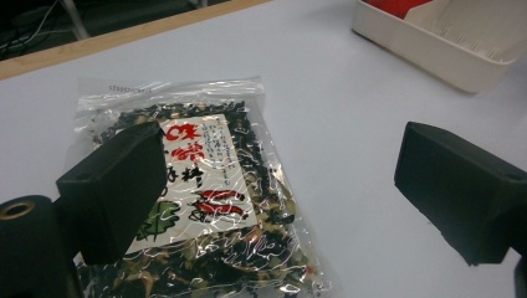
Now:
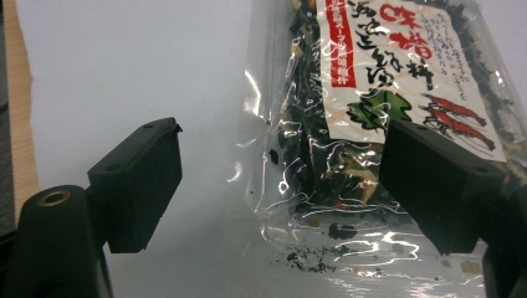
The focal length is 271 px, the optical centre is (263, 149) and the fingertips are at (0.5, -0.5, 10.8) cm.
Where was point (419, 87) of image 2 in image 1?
[189, 188]
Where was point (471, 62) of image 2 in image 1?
[243, 148]
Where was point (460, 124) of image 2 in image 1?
[221, 206]
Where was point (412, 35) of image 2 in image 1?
[190, 145]
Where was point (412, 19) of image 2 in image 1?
[193, 131]
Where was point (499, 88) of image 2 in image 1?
[266, 160]
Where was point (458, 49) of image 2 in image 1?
[229, 143]
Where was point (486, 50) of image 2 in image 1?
[258, 132]
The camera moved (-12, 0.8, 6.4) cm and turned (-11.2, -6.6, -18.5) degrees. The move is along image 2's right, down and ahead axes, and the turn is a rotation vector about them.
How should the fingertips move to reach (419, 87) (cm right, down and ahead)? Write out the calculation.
Match in image 1: (189, 188)
Lens distortion: small
With the camera's turn undone = (189, 188) rotated by (11.2, 6.6, 18.5) degrees = (221, 115)
Disparity in x = 221 − 419 = -198 px
Pixels from centre = 221 − 263 = -42 px
Depth = (focal length × move right − pixels from centre × move ahead) / disparity = (271 × (-12) − (-42) × 6.4) / (-198) = (-3252 − (-268.8)) / (-198) = -2983.2 / (-198) = 15.1 cm
Right of the camera = (x − centre x) × depth / focal length = (419 − 263) × 15.1 / 271 = 8.7 cm
Down from the camera = (y − centre y) × depth / focal length = (87 − 149) × 15.1 / 271 = -3.5 cm
From the fingertips = (right, down, depth) − fingertips = (8.7, -3.5, 15.1) − (0.5, -0.5, 10.8) = (8.2, -3.0, 4.3) cm
Would closing now pinch that exact spot? no
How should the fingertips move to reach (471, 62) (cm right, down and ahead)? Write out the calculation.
Match in image 1: (243, 148)
Lens distortion: small
With the camera's turn undone = (243, 148) rotated by (11.2, 6.6, 18.5) degrees = (284, 94)
Disparity in x = 284 − 471 = -187 px
Pixels from centre = 284 − 263 = 21 px
Depth = (focal length × move right − pixels from centre × move ahead) / disparity = (271 × (-12) − 21 × 6.4) / (-187) = (-3252 − 134.4) / (-187) = -3386.4 / (-187) = 18.1 cm
Right of the camera ≈ 14.1 cm
Down from the camera ≈ -5.9 cm
From the fingertips = (right, down, depth) − fingertips = (14.1, -5.9, 18.1) − (0.5, -0.5, 10.8) = (13.6, -5.4, 7.3) cm
Would closing now pinch that exact spot? no
